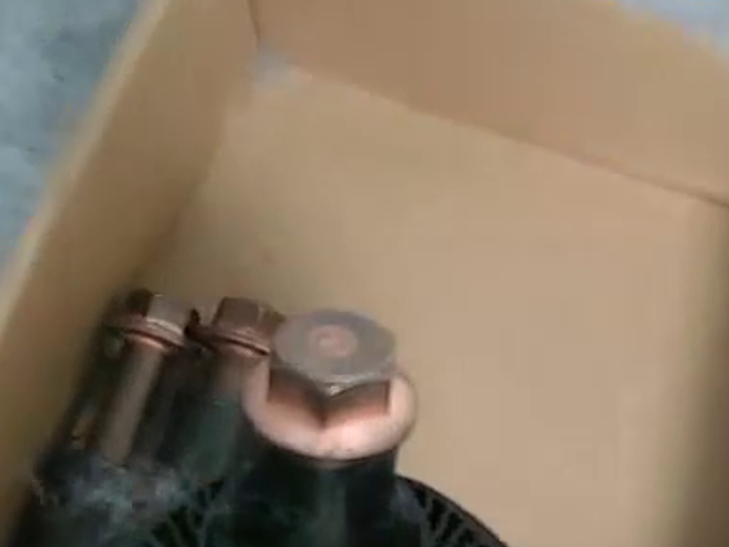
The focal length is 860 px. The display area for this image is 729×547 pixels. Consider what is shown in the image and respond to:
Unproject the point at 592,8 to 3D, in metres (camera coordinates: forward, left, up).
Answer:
(0.166, -0.043, 0.050)

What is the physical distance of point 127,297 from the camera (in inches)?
7.00

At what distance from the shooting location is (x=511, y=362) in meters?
0.190

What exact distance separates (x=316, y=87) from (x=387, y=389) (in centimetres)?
12.3

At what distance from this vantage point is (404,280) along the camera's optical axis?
19.5cm

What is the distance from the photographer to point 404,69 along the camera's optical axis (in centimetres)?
20.0

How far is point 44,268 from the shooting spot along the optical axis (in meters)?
0.144

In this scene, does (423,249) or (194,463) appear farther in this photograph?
(423,249)

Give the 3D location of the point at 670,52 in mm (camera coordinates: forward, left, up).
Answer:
(170, -59, 42)

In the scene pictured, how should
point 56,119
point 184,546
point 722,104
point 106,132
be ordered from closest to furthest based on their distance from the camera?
point 184,546 → point 106,132 → point 722,104 → point 56,119

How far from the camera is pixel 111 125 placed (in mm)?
152

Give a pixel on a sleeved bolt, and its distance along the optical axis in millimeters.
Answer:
(326, 408), 101 millimeters

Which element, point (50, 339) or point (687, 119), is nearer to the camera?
point (50, 339)

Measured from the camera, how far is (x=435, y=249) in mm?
198

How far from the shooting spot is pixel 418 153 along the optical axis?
0.679 ft

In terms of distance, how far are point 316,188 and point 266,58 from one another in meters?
0.035

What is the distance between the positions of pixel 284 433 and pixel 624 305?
0.118 m

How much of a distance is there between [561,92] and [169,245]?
0.093 m

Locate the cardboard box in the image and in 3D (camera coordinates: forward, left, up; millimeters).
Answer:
(538, 81), at (189, -37, 41)
